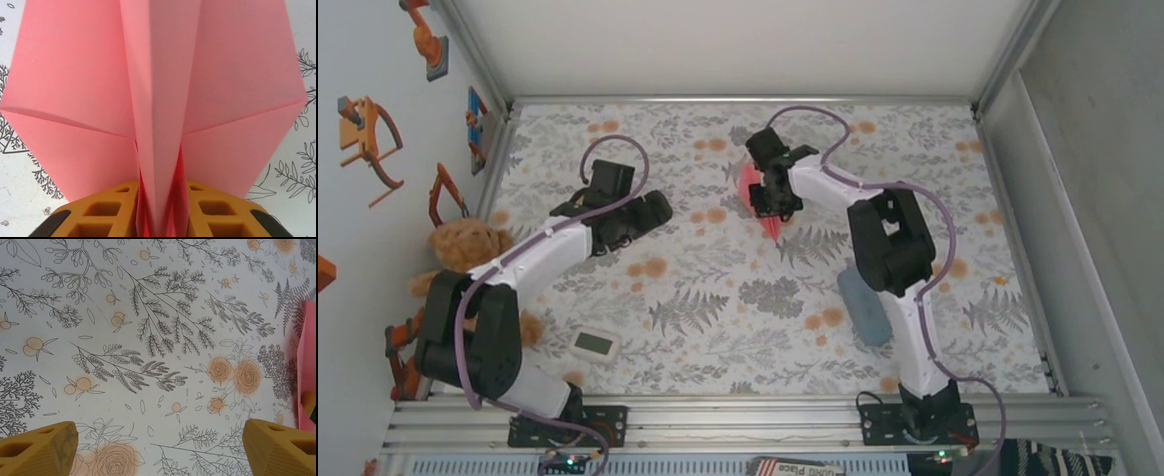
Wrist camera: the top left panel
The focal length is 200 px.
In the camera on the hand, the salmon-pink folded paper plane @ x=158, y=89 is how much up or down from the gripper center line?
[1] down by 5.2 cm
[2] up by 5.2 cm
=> 2
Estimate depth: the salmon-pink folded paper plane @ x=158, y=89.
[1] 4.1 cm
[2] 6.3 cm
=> 2
